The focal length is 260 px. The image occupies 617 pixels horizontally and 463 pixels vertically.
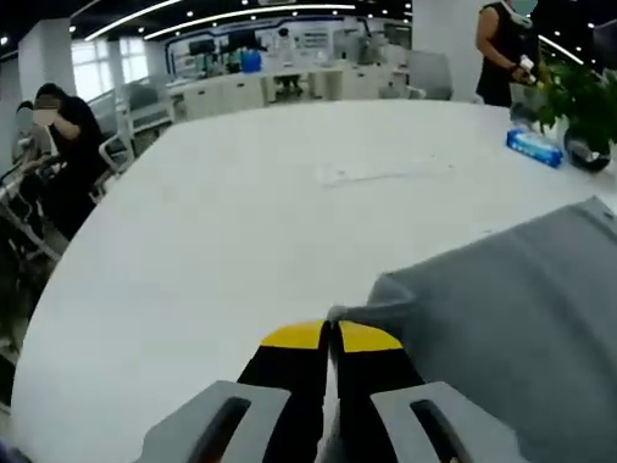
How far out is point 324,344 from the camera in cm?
9.5

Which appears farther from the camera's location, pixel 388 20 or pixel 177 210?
pixel 388 20

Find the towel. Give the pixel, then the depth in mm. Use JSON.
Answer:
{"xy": [535, 322], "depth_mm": 163}

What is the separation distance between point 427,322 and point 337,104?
0.814m

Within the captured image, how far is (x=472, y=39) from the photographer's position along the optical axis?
73.87 inches

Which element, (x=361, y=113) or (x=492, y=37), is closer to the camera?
(x=361, y=113)

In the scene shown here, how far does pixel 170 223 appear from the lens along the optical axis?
1.097 ft

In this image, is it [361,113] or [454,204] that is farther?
[361,113]

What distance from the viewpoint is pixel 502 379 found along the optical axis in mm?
135

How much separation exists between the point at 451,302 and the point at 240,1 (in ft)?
20.186

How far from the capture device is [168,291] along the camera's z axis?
0.240 meters

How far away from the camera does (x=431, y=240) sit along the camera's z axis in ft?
0.888

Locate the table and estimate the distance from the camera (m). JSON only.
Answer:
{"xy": [231, 236], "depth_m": 0.303}

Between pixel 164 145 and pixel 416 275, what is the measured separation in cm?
72.5

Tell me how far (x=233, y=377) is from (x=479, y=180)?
448 mm

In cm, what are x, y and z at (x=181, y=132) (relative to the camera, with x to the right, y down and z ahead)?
(-41.8, -31.2, 72.1)

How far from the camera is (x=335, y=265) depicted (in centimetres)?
25.6

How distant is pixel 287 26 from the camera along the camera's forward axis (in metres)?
4.232

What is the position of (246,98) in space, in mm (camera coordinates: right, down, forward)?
(-576, -1193, 2078)
